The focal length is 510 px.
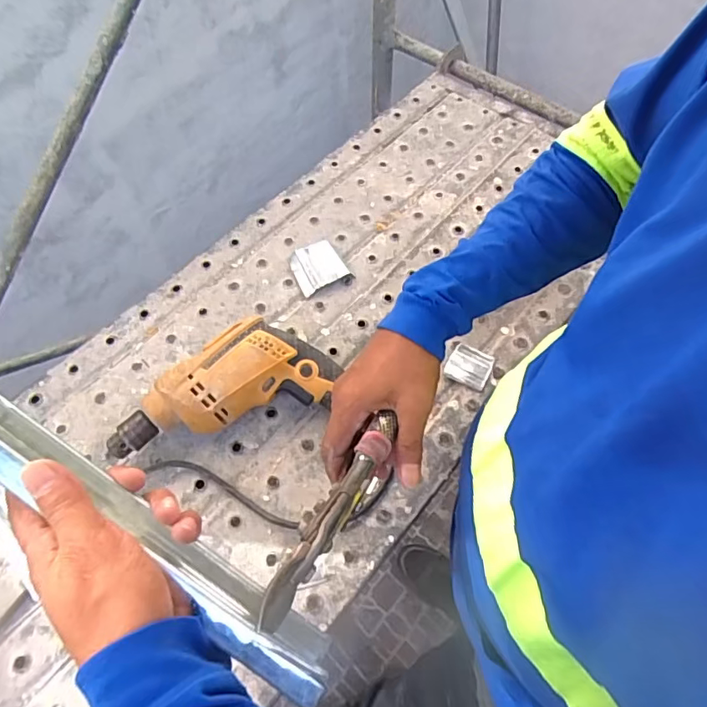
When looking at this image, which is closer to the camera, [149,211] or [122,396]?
[122,396]

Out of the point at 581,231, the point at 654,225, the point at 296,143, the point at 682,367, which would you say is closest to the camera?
the point at 682,367

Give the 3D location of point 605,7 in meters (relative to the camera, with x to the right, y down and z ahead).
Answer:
(0.521, -0.718, 1.013)

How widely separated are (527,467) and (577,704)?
0.128 m

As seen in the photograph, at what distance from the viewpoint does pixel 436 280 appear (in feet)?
1.273

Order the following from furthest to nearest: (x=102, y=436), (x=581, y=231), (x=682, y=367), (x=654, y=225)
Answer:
(x=102, y=436), (x=581, y=231), (x=654, y=225), (x=682, y=367)

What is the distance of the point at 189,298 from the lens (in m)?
0.632

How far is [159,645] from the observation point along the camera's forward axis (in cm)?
24.3

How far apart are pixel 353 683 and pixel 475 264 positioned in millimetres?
1176

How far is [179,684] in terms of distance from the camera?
237 millimetres

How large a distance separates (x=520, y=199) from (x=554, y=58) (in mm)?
954

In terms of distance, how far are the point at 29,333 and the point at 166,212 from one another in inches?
12.43

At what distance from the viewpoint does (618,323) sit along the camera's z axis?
0.253 m

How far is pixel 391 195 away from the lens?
28.32 inches

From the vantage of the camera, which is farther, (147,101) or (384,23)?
(384,23)

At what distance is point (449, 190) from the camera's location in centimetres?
72.0

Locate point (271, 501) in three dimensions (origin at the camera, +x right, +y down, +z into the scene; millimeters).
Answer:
(-84, 147, 519)

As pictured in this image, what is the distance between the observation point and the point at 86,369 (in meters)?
0.580

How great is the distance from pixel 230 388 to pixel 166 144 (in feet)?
1.821

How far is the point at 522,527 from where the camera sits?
0.298 m

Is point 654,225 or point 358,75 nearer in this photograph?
point 654,225

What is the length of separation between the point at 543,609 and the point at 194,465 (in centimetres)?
35.4

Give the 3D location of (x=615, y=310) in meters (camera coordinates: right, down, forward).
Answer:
(0.130, -0.022, 0.256)
